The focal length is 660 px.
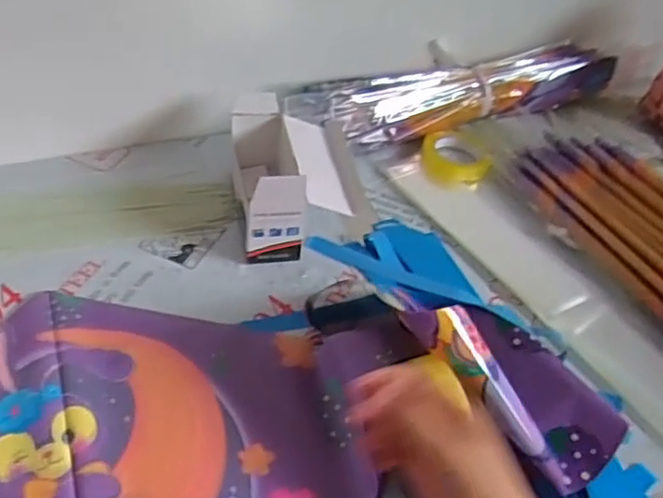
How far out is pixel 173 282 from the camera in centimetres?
87.4

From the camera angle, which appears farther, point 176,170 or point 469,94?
point 469,94

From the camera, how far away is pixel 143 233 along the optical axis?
0.966 m

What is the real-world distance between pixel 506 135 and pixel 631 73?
0.404m

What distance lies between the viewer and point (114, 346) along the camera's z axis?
2.559 feet

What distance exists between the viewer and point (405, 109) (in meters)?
1.099

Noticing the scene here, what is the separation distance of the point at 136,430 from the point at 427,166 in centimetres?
64.9

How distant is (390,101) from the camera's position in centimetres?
109.6

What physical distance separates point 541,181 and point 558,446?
1.533ft

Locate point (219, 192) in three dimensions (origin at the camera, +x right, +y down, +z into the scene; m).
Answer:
(-0.172, -0.087, 1.014)

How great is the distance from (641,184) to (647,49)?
441 millimetres

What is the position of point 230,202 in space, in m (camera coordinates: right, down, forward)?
(-0.152, -0.070, 0.997)

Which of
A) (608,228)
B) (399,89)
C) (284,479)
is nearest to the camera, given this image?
(284,479)

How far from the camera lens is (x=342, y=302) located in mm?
874

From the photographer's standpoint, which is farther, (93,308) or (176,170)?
(176,170)

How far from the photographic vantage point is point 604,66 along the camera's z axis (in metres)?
1.255

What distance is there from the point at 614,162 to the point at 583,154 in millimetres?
52

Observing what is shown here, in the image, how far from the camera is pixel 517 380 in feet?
2.582

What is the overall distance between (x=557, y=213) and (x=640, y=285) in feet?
0.550

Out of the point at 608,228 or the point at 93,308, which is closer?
the point at 93,308

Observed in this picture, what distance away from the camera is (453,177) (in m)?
1.108

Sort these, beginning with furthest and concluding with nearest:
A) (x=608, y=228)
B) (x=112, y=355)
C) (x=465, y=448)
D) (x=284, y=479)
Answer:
1. (x=608, y=228)
2. (x=112, y=355)
3. (x=284, y=479)
4. (x=465, y=448)

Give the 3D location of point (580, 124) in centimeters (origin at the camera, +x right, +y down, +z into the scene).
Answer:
(42.9, -21.4, 116.4)
